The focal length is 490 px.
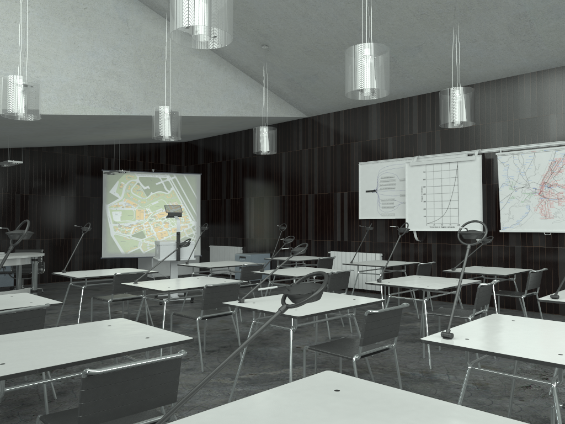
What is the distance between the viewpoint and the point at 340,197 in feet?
29.0

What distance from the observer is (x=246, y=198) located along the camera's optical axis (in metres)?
10.6

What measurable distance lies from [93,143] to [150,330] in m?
8.74

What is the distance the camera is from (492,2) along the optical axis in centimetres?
562

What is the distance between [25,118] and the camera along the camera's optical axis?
16.5ft

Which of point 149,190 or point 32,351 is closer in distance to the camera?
point 32,351

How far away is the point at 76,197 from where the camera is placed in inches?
402

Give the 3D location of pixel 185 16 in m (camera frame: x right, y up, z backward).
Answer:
(-0.53, 1.07, -2.68)

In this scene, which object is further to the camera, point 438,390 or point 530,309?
point 530,309

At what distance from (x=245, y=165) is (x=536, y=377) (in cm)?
776

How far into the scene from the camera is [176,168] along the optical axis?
11994mm

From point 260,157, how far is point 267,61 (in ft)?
9.26

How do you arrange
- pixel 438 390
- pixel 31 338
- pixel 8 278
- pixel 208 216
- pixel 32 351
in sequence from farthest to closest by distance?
pixel 208 216 > pixel 8 278 > pixel 438 390 > pixel 31 338 > pixel 32 351

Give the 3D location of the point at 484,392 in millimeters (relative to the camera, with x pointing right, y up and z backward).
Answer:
(1424, -1272, -3455)

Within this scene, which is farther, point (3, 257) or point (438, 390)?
point (3, 257)

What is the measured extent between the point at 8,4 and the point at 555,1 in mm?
6235

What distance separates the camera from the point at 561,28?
578cm

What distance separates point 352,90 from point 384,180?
4.16 metres

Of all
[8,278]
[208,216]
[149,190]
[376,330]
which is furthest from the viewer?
[208,216]

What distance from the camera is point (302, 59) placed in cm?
755

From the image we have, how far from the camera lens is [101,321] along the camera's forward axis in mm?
2629

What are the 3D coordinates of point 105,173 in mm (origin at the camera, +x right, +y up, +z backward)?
(-3247, 704, -8983)

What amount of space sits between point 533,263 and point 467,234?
493 centimetres
